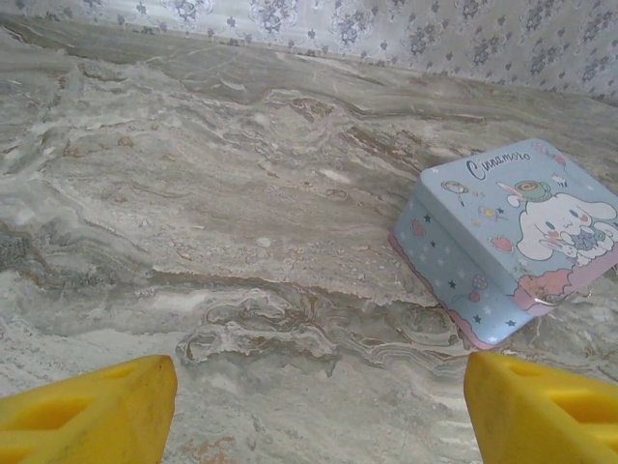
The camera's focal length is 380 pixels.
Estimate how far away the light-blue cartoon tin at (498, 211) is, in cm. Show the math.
Real span ≈ 12.6 cm
Endpoints: (461, 159), (562, 301)
Span in the image = √((562 − 461)² + (301 − 159)²) = 174 px
Distance from the camera = focal length × real span ÷ span in the image = 380 × 12.6 ÷ 174 = 27.5 cm
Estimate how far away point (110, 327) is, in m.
0.234
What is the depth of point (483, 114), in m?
0.514
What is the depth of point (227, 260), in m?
0.282
